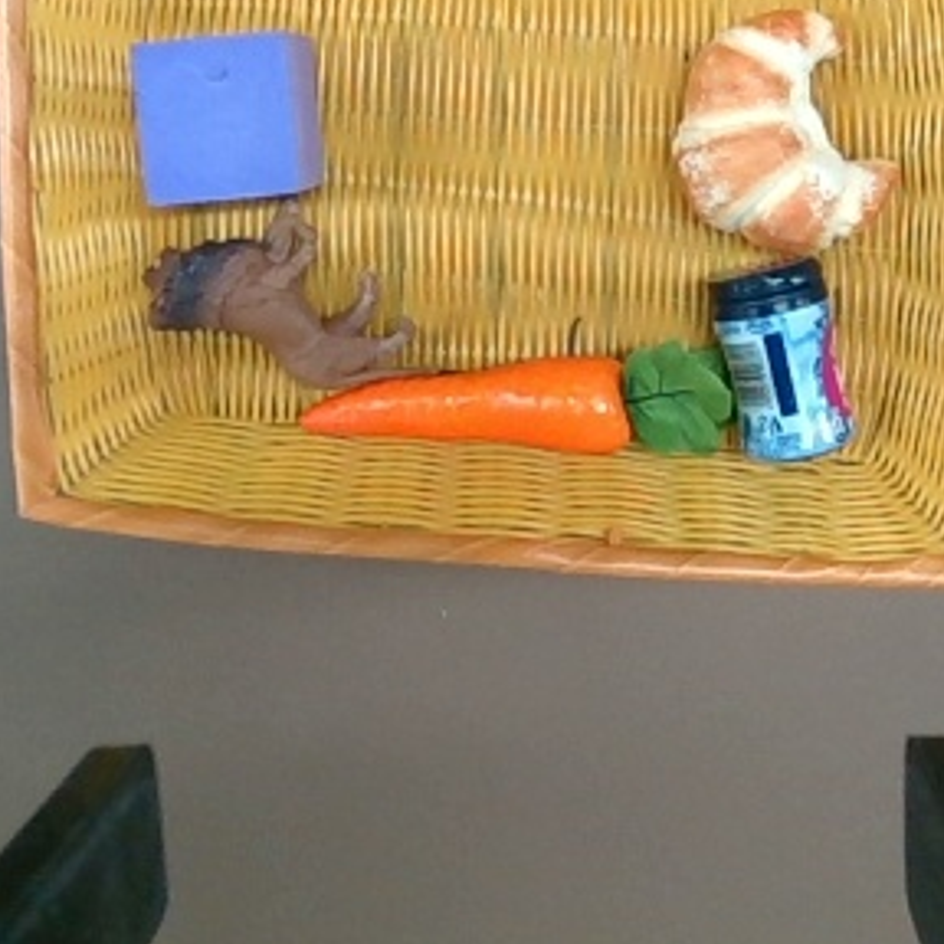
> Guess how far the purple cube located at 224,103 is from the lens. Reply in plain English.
Relative to the camera, the purple cube located at 224,103 sits at a depth of 0.480 m.
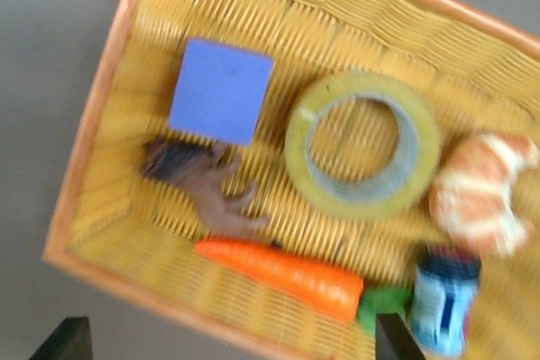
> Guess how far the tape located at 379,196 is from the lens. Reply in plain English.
Relative to the camera, the tape located at 379,196 sits at a depth of 0.362 m.
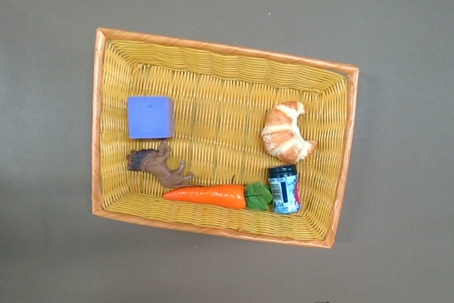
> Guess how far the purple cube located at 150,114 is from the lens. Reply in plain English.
Relative to the camera, the purple cube located at 150,114 sits at a depth of 0.483 m.
